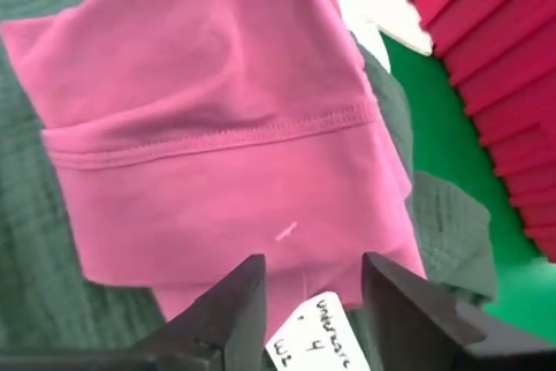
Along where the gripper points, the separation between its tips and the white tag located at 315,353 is 3 centimeters.
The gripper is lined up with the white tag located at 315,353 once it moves 0 centimeters to the right and 6 centimeters down.
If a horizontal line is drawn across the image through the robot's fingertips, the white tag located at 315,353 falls below it.
